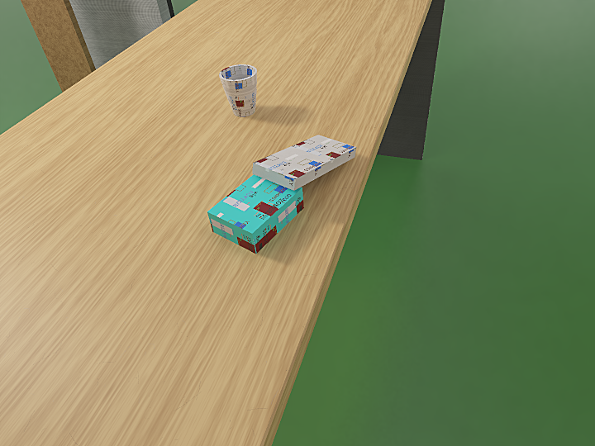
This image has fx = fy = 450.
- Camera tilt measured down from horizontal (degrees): 43
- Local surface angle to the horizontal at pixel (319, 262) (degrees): 0
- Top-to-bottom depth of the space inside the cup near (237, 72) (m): 0.062
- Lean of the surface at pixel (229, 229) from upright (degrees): 0
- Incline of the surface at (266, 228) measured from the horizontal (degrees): 90
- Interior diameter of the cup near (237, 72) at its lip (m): 0.053
